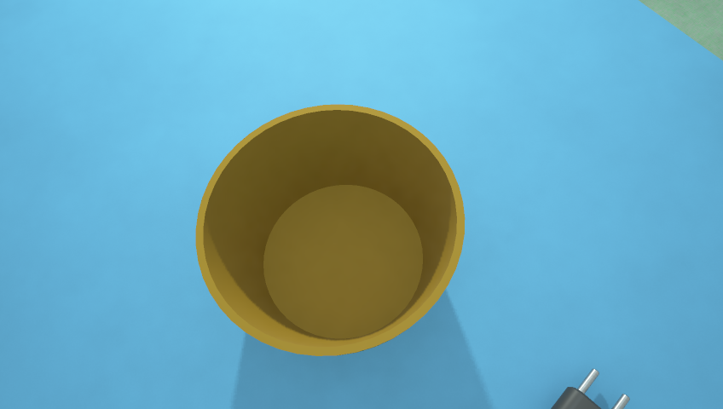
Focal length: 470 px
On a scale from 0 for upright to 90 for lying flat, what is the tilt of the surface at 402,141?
about 8 deg
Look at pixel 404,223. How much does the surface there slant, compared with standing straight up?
about 90 deg
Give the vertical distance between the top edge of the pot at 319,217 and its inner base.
about 7.0 centimetres
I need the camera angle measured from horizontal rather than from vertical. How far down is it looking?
about 66 deg
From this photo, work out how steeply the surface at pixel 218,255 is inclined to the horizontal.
about 81 deg
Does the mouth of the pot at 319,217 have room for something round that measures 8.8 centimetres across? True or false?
true
